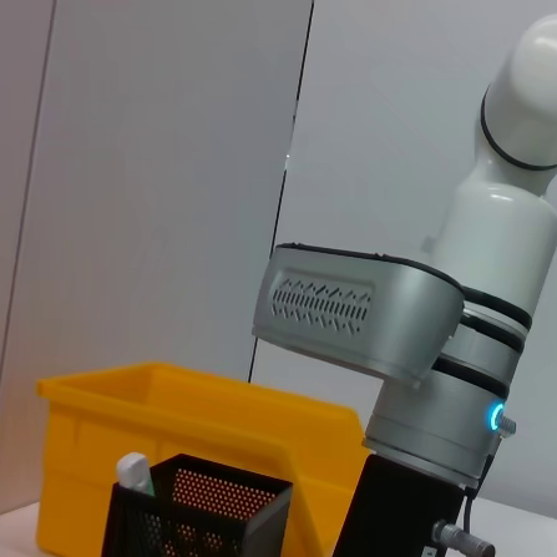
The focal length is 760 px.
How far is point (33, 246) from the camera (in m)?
0.558
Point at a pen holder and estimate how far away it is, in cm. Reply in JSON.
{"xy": [201, 536], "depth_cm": 36.4}
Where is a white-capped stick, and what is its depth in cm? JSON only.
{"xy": [133, 472], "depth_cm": 37.5}
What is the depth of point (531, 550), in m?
0.698
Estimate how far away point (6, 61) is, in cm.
50.8
